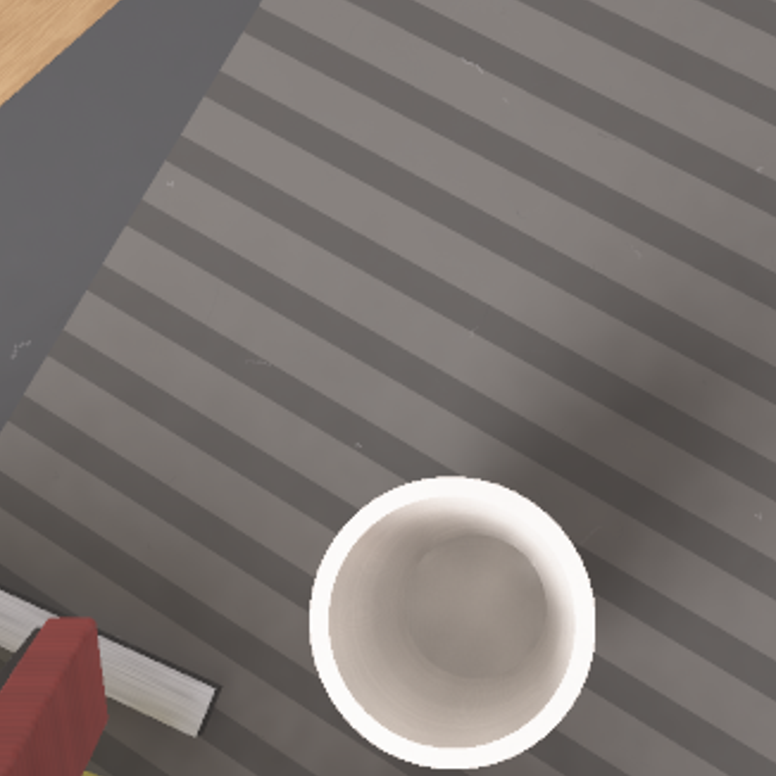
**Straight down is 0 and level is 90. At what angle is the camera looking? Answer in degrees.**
14°

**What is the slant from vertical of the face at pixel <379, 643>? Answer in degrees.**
9°

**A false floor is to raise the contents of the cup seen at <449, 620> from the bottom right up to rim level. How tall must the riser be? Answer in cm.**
4.4 centimetres

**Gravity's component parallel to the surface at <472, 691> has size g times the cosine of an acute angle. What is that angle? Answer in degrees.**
12°

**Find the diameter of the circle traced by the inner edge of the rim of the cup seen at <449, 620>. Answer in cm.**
4.0 centimetres

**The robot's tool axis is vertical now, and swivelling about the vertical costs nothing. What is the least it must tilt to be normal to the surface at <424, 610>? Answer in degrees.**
0°

